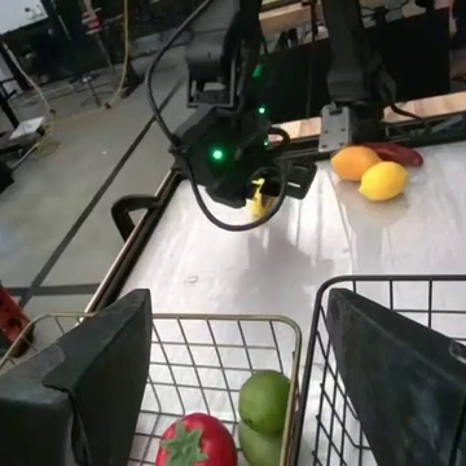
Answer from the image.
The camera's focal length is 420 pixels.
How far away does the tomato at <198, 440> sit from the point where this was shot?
13.3 inches
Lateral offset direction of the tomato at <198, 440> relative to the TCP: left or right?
Left
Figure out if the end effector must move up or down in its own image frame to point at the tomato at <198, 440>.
Down
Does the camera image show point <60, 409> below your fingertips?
Yes
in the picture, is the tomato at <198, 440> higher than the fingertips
No
